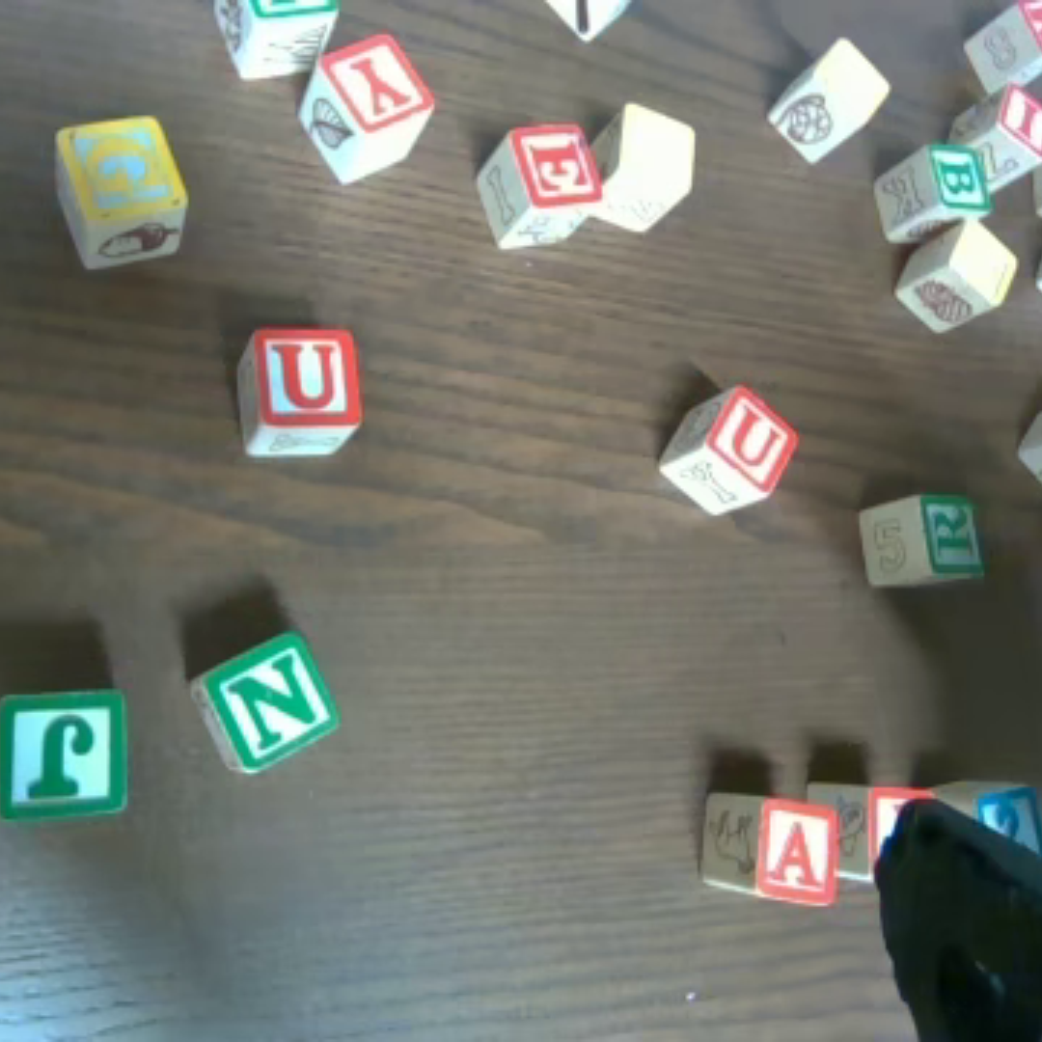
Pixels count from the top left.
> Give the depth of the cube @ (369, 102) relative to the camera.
304 millimetres
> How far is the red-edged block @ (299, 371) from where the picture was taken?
276 millimetres
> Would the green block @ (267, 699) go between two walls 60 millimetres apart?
yes
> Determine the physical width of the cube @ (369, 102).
41 millimetres
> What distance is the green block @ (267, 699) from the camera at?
252 millimetres
